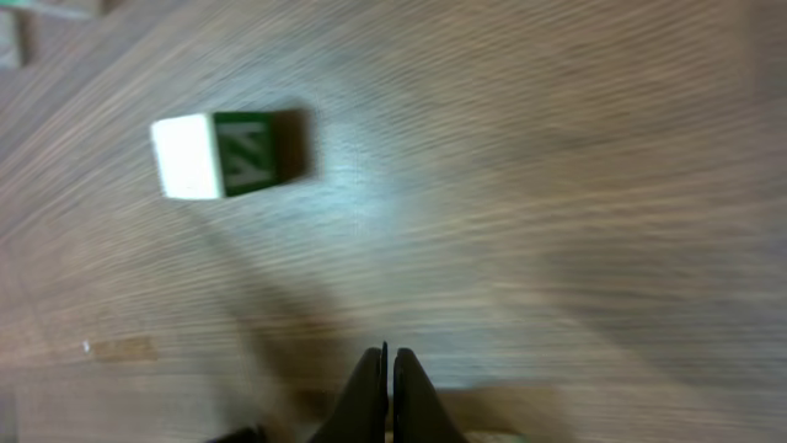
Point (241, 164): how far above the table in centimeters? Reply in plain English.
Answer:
Its height is 1.9 cm.
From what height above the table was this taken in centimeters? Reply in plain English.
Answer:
It's 12.5 cm up.
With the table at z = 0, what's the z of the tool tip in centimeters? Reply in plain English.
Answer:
The tips are 5.0 cm up.
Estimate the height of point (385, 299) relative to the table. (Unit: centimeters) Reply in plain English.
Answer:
Its height is 0.0 cm.
